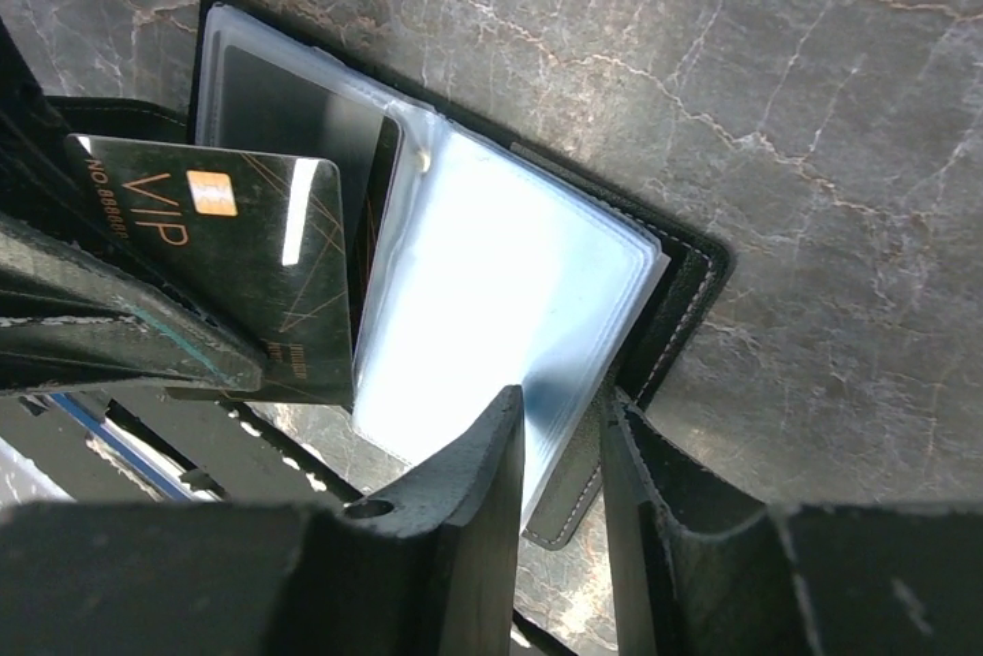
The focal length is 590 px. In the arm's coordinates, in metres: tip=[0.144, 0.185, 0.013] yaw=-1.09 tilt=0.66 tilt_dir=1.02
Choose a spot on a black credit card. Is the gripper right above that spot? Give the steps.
Black credit card: pixel (227, 212)
Where the gripper would land: (562, 395)
Gap right in the picture: about -0.077 m
Gap up in the picture: about 0.046 m
Picture right, in the arm's axes = (cos(yaw), sin(yaw)) = (cos(-1.09), sin(-1.09)) = (0.462, -0.887)
Picture up, in the arm's axes = (-sin(yaw), cos(yaw)) = (0.887, 0.462)
Move = gap right * picture right + gap up * picture up = -0.077 * (0.462, -0.887) + 0.046 * (0.887, 0.462) = (0.005, 0.090) m
New position = tip + move = (0.144, 0.185) + (0.005, 0.090) = (0.149, 0.275) m
Distance to move = sqrt(0.005^2 + 0.090^2) = 0.090 m
Lined up (within 0.02 m)? 0.090 >= 0.02, so no
